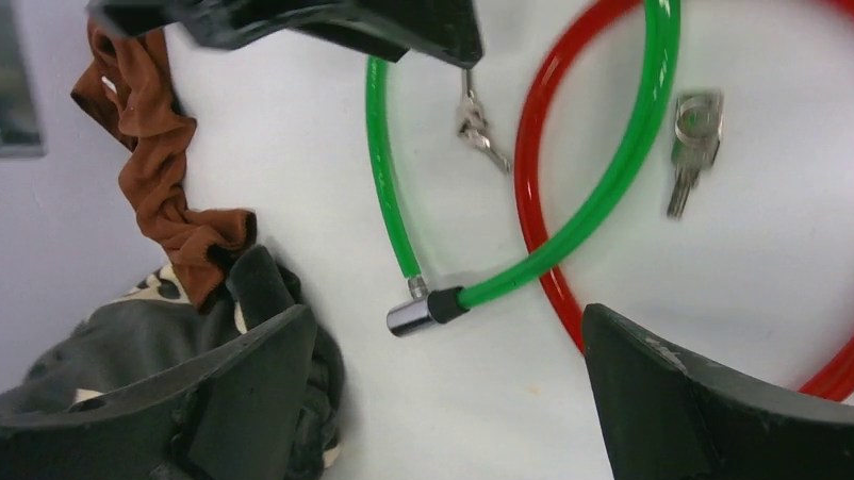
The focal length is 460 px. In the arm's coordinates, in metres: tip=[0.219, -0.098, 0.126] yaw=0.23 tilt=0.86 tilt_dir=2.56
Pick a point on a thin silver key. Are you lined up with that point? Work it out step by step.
Thin silver key: at (700, 105)
Where the gripper would land if lowered vertically: (577, 247)
Error right in the image ~ 0.042 m
Error up in the image ~ 0.066 m
Image right, in the arm's axes = (cos(yaw), sin(yaw)) = (cos(0.23), sin(0.23)) = (0.974, 0.228)
Image up, in the arm's axes = (-sin(yaw), cos(yaw)) = (-0.228, 0.974)
Move = error right * image right + error up * image up = 0.042 * (0.974, 0.228) + 0.066 * (-0.228, 0.974) = (0.026, 0.074) m
New position = tip + move = (0.219, -0.098) + (0.026, 0.074) = (0.245, -0.024) m
Length of the move = sqrt(0.026**2 + 0.074**2) = 0.078 m
Lined up (within 0.02 m)? 0.078 >= 0.02, so no
